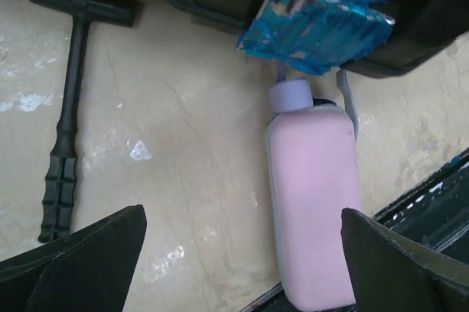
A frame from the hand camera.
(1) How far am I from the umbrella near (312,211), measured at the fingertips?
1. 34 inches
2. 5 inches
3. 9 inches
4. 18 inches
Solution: 2.
